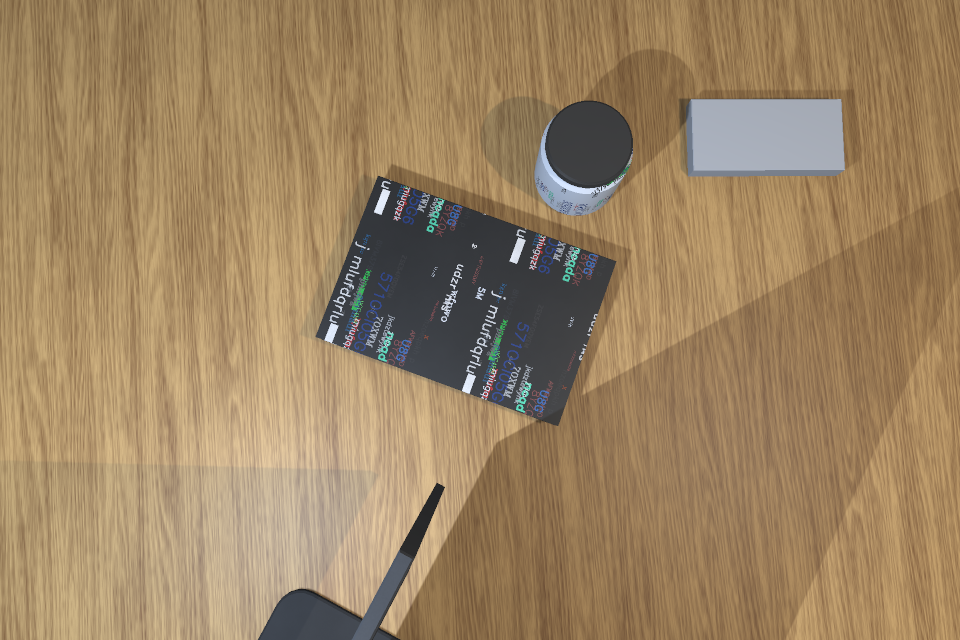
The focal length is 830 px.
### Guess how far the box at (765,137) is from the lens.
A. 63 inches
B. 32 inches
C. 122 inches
B. 32 inches

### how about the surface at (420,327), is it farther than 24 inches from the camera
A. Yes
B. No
A. Yes

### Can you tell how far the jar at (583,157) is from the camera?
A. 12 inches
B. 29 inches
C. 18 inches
B. 29 inches

